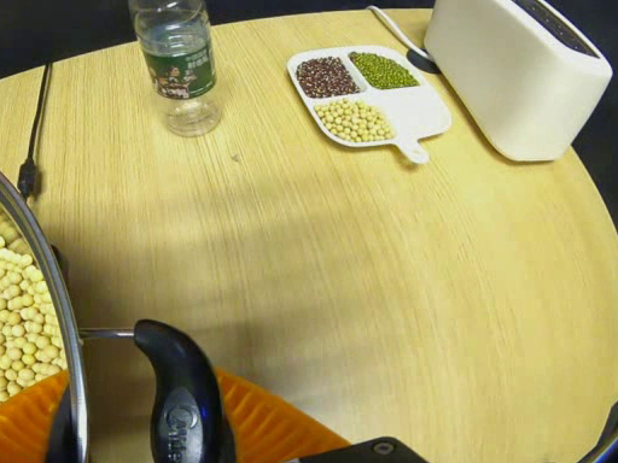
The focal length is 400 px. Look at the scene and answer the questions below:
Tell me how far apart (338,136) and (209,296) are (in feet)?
0.683

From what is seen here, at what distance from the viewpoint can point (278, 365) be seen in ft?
0.944

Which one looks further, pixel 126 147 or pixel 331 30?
pixel 331 30

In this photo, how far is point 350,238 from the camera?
0.345 metres

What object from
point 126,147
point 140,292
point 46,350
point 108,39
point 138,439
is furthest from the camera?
point 108,39

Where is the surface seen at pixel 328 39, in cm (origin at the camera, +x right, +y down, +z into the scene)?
(5.3, -29.2, 48.5)

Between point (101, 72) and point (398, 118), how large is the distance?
389mm

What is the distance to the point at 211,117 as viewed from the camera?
0.371m

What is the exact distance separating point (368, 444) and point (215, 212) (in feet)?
0.962

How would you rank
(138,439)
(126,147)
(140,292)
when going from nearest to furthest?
(138,439), (140,292), (126,147)

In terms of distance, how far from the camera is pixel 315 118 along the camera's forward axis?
1.258 feet

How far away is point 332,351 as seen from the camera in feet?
0.976

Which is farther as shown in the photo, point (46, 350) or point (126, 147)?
point (126, 147)

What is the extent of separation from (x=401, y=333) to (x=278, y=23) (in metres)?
0.483

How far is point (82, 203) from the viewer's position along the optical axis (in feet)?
1.095

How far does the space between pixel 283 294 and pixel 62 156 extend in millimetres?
296

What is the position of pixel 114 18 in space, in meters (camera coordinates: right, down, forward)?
(-0.260, -0.372, 0.449)

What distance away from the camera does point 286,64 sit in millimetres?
453

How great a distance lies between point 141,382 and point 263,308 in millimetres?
117

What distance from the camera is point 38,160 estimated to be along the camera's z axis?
0.349 metres

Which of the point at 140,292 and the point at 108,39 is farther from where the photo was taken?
the point at 108,39

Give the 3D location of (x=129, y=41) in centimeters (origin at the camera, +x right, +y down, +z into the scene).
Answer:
(-25.6, -34.7, 49.7)

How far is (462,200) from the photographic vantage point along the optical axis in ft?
1.220
